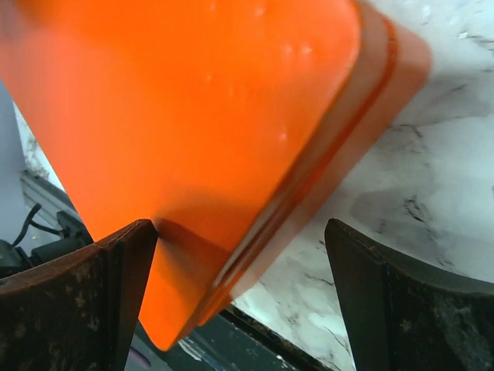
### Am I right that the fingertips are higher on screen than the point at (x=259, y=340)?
yes

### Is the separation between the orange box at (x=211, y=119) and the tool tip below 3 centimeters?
no

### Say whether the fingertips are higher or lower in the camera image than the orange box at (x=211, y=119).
lower

